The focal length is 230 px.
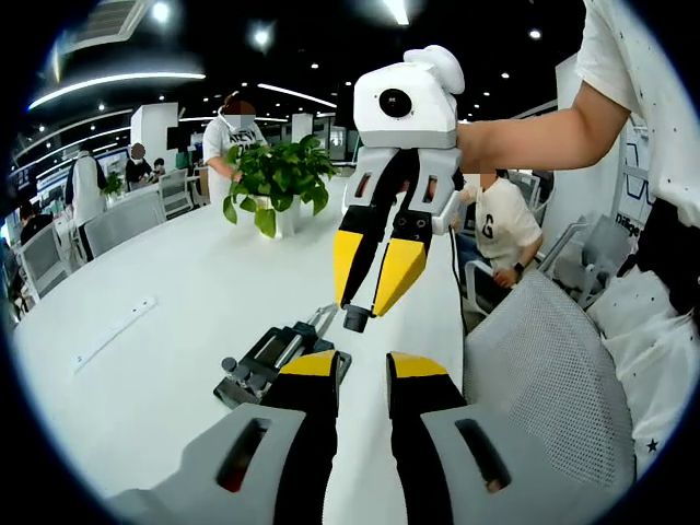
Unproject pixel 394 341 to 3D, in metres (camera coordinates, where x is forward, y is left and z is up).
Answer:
(0.343, -0.053, -0.133)

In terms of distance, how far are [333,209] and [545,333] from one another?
880mm

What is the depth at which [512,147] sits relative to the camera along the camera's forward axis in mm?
192

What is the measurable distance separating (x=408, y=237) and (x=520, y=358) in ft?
0.783

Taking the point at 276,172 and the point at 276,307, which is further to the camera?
the point at 276,172

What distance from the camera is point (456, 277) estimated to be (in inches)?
20.30

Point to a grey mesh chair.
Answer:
[547, 373]

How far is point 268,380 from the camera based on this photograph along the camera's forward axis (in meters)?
0.216

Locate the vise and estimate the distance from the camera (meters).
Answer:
(264, 366), 0.232 meters

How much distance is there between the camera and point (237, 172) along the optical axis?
0.585 m

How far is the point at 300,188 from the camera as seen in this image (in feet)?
1.910

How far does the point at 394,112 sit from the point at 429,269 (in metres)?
0.459

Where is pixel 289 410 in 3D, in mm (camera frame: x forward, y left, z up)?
(61, 23, -50)

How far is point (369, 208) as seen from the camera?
0.159 metres

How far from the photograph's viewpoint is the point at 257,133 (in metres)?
1.358

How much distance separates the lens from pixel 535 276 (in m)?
0.246

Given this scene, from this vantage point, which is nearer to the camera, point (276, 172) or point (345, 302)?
point (345, 302)

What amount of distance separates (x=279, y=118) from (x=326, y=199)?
638.5cm
